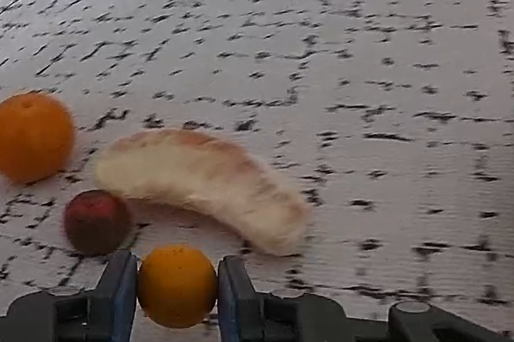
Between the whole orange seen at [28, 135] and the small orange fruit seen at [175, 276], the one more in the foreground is the small orange fruit.
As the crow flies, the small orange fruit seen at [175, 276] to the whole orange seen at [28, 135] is 14.2 centimeters.
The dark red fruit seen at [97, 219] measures 2.5 centimeters across.
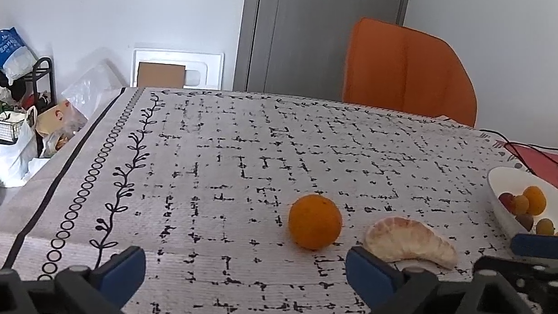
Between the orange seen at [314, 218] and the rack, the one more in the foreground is the orange.
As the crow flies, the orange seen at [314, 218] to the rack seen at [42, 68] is 177.0 centimeters.
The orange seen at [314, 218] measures 3.9 centimeters across.
